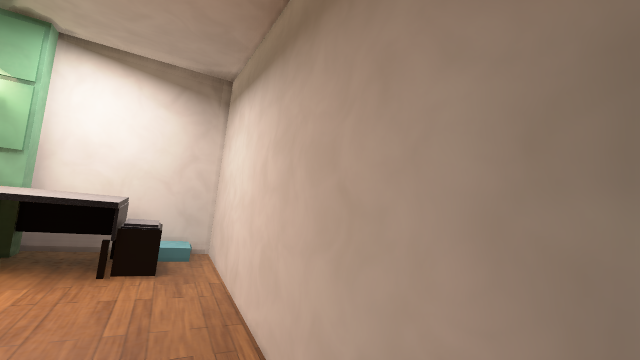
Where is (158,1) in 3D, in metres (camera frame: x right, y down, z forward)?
(-1.511, -1.670, 2.716)

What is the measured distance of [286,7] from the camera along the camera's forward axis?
8.303ft

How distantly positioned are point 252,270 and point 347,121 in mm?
1569

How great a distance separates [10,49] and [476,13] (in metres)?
4.517

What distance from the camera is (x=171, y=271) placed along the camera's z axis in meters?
3.383

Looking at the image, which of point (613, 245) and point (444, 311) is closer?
point (613, 245)

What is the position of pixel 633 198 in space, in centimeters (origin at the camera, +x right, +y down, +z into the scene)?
(54.3, 3.2, 50.3)

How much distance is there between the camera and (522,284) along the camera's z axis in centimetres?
63.5

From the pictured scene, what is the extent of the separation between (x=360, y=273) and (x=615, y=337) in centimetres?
73.0

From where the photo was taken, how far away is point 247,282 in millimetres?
2437

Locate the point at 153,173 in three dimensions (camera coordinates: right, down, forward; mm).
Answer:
(-2339, -91, 4077)

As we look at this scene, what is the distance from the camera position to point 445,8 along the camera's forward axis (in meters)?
0.936

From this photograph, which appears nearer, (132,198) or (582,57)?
(582,57)

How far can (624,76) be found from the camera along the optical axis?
53.5cm

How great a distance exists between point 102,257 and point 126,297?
64.3 centimetres

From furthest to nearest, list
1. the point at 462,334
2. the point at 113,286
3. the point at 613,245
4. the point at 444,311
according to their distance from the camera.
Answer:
the point at 113,286
the point at 444,311
the point at 462,334
the point at 613,245

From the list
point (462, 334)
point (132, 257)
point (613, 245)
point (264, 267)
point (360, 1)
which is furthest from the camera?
point (132, 257)

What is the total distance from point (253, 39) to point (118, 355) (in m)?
3.011

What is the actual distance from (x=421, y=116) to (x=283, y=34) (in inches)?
77.41

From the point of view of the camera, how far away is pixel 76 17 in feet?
10.476

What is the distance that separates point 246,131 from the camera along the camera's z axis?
325.5 cm

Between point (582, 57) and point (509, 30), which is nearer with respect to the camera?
point (582, 57)

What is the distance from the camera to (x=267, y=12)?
267.7cm
